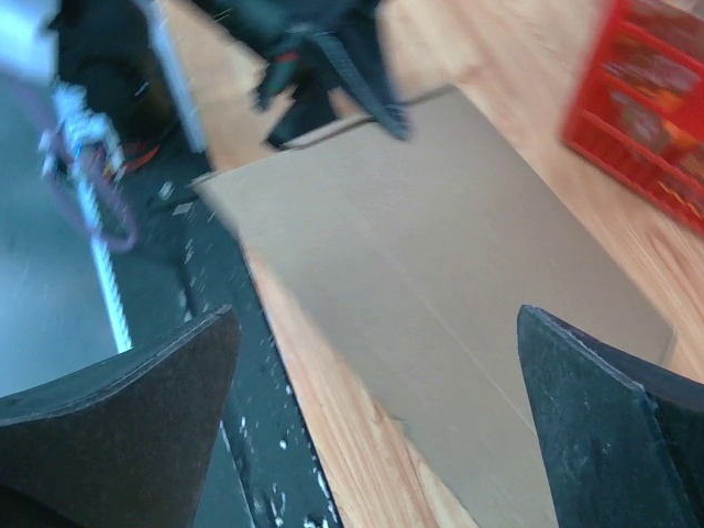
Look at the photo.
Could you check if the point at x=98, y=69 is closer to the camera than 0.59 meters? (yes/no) yes
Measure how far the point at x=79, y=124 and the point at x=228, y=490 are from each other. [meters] roughly 0.389 meters
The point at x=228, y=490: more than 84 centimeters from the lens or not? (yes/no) no
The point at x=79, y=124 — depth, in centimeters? roughly 49.7 centimeters
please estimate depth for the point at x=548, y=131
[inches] roughly 18.2 inches
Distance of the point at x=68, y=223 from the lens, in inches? roughly 18.2 inches
